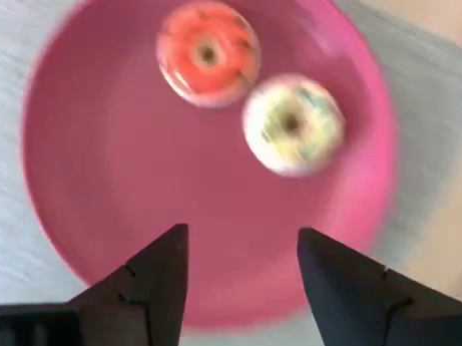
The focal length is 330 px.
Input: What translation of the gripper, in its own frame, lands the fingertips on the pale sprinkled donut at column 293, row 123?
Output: right: 0.028 m, up: 0.027 m and forward: 0.073 m
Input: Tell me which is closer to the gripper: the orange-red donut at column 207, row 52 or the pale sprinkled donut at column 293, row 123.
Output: the pale sprinkled donut
